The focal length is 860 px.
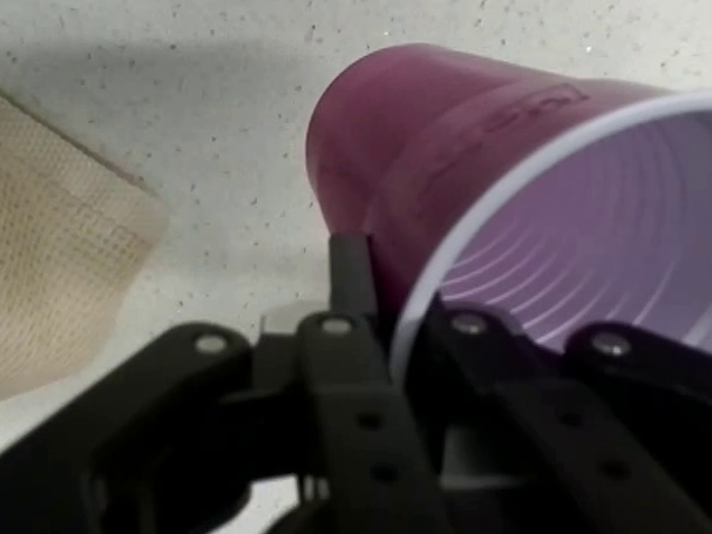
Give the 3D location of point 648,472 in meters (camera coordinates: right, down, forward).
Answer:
(0.029, 0.021, 0.096)

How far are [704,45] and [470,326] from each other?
0.887ft

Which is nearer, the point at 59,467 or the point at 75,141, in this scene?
the point at 59,467

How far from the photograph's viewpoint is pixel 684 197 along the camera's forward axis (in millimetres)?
191

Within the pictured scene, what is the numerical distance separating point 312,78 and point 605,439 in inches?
10.21

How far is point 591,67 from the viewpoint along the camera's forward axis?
35.6 centimetres

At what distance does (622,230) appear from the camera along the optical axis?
8.13 inches

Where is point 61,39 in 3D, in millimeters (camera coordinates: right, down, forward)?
(-113, -88, 314)

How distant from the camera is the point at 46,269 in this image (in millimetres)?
331

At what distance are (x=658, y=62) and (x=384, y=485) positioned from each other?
31.0 cm

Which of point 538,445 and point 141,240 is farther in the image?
point 141,240

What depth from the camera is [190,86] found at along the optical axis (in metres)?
0.333

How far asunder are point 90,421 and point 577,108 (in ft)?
0.276

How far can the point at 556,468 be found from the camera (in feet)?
0.313

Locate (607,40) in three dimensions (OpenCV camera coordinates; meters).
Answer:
(0.095, -0.088, 0.350)

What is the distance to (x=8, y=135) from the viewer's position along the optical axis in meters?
0.315

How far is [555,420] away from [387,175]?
0.232ft

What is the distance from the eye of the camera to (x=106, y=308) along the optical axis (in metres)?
0.368

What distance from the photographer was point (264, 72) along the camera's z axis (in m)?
0.334

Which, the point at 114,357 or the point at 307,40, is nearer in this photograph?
the point at 307,40

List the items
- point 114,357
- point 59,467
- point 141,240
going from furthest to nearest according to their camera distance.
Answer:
point 114,357 > point 141,240 > point 59,467

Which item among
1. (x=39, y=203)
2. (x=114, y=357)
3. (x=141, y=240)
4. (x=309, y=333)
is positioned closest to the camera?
(x=309, y=333)

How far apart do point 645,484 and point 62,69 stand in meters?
0.285
